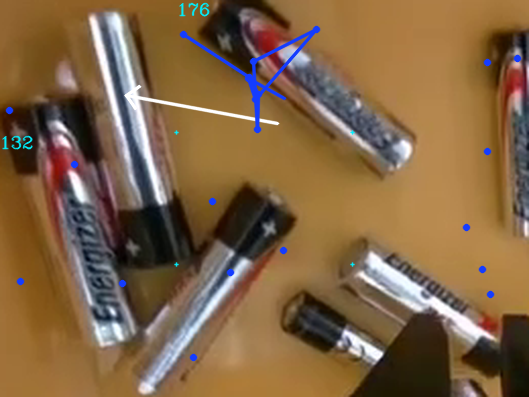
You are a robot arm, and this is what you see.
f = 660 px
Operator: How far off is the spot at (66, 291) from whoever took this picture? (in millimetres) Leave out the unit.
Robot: 152
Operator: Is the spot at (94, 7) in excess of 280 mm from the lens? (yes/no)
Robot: no
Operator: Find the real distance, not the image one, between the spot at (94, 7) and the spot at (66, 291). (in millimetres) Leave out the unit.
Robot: 59
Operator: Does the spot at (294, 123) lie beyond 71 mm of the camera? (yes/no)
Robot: yes
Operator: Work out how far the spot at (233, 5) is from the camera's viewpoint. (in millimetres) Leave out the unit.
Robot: 142
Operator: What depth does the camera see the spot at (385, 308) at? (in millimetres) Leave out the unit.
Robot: 160
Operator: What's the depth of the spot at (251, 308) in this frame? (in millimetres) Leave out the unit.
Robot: 160
